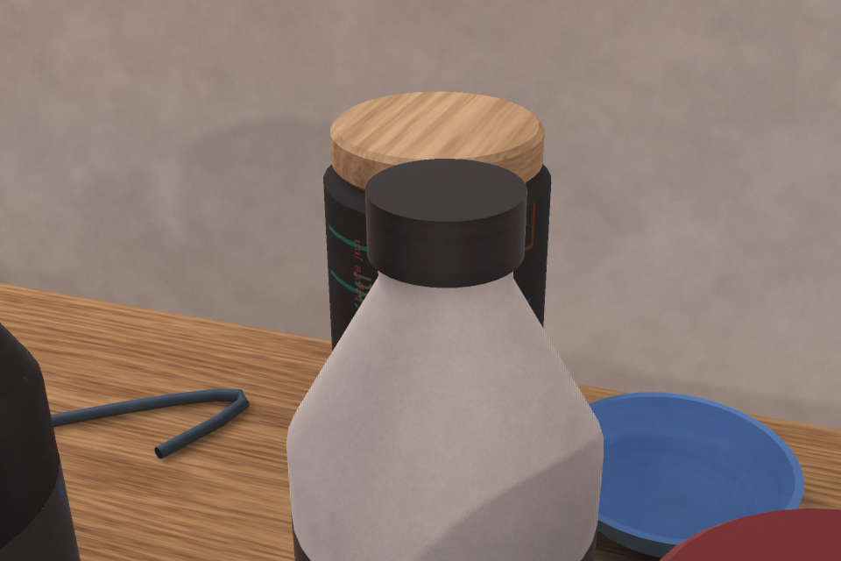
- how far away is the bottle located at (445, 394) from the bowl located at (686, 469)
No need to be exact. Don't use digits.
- Two hundred forty millimetres.
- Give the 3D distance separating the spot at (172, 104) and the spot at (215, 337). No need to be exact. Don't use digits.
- Two hundred fifty-two millimetres.
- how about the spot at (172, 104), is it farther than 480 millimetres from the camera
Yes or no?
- Yes.
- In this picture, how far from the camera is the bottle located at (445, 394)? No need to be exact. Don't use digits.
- One hundred ninety-five millimetres.
